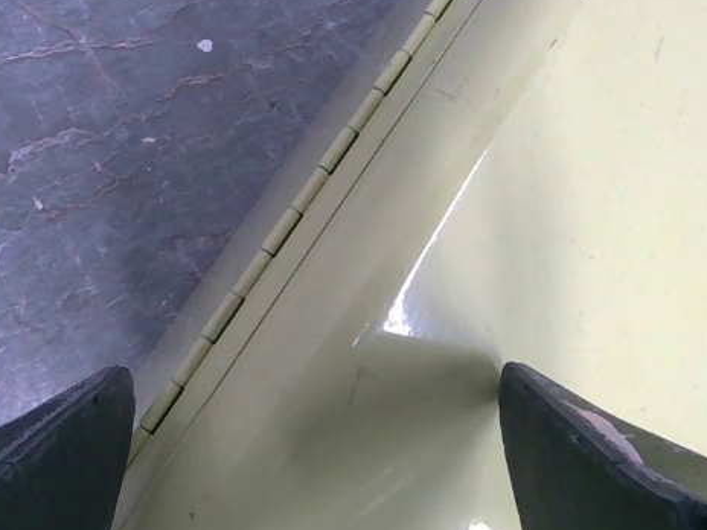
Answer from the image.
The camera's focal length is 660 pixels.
Prompt: Estimate the camera's range to the point at <662, 425>.
Response: 17.4 centimeters

Prompt: From the camera's point of view, is the point at <58, 93> or the point at <352, 376> farther away?
Response: The point at <58, 93>

Prompt: Find the depth of the point at <634, 38>.
Response: 16.0 centimeters

Prompt: Identify whichever of the point at <505, 495> and the point at <313, 370> lies farther from the camera.
Response: The point at <505, 495>

Prompt: So how far away from us is the point at <521, 92> in this picture?
Response: 14.7 centimeters

